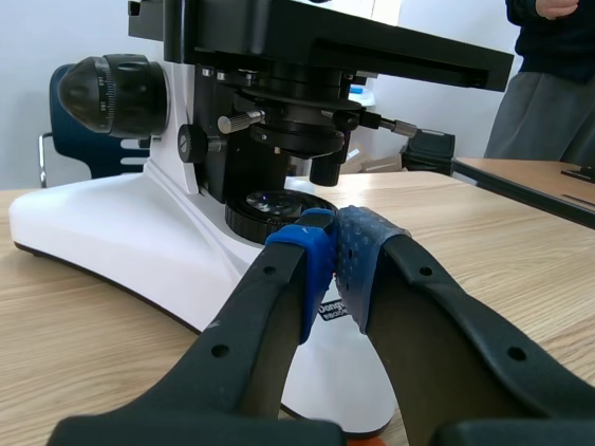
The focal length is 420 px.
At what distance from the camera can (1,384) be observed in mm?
195

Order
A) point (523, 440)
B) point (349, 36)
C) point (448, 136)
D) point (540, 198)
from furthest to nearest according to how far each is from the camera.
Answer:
1. point (448, 136)
2. point (540, 198)
3. point (349, 36)
4. point (523, 440)

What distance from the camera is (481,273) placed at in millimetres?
389

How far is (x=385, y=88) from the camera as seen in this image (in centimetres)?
215.8

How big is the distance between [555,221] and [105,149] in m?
1.011

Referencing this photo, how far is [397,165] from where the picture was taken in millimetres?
2052

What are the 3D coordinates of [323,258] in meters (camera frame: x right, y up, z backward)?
(0.007, -0.010, -0.114)

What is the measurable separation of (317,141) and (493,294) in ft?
0.794

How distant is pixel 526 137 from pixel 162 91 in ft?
3.541

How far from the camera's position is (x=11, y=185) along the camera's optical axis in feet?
3.339

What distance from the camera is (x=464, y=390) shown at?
0.237 ft

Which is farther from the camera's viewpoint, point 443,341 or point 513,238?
point 513,238

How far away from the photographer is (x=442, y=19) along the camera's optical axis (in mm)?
1987

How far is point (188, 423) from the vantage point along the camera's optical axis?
1.77 inches

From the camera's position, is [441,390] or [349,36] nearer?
[441,390]

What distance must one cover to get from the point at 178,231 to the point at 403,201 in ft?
1.299

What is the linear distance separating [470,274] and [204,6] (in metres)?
0.333

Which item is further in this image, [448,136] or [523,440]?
[448,136]

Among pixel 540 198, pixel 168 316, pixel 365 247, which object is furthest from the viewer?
pixel 540 198

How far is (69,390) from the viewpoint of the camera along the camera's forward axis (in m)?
0.197

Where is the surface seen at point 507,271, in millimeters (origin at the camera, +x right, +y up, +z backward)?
(205, -47, -401)

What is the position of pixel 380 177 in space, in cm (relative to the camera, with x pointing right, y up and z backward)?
(13.6, 7.5, -68.0)

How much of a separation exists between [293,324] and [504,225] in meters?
0.507
